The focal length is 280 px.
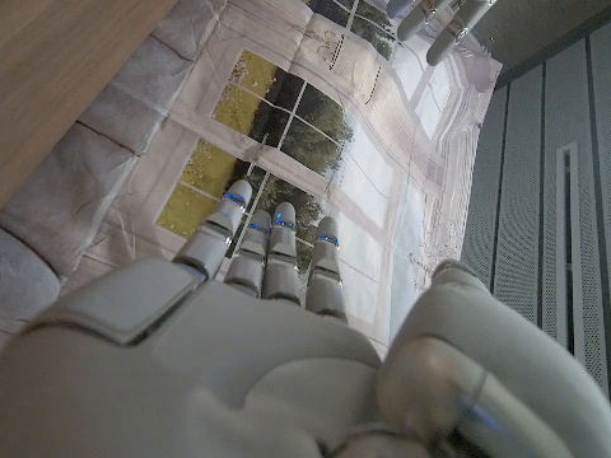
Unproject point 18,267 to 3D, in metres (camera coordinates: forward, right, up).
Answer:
(0.348, -0.364, -0.046)

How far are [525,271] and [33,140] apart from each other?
163.8cm

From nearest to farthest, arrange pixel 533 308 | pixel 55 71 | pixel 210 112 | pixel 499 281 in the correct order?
pixel 55 71 < pixel 210 112 < pixel 533 308 < pixel 499 281

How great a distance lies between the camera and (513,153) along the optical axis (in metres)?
1.625

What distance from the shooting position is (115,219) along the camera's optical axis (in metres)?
0.404

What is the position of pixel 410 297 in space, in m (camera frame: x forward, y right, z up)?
(0.622, 0.230, -0.139)

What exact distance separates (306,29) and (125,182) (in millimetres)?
448

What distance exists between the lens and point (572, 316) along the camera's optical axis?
106.8 cm

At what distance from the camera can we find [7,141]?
0.967 feet

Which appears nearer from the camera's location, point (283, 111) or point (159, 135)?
point (159, 135)

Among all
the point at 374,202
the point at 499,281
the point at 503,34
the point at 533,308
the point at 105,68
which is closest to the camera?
the point at 105,68

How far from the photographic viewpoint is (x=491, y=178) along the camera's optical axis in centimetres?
166.7

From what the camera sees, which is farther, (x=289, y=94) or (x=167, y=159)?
(x=289, y=94)

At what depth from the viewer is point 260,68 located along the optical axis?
529 mm

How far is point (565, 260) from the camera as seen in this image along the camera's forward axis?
46.14 inches

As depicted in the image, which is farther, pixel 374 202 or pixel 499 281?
pixel 499 281

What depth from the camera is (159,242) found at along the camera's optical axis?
0.420 metres

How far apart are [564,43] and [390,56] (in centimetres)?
177.5

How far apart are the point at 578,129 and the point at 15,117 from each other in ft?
6.447

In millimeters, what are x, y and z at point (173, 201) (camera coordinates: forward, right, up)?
(438, -206, 39)

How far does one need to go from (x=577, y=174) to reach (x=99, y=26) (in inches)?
68.50

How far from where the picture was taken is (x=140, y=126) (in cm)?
44.0

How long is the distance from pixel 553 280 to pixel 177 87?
1475mm
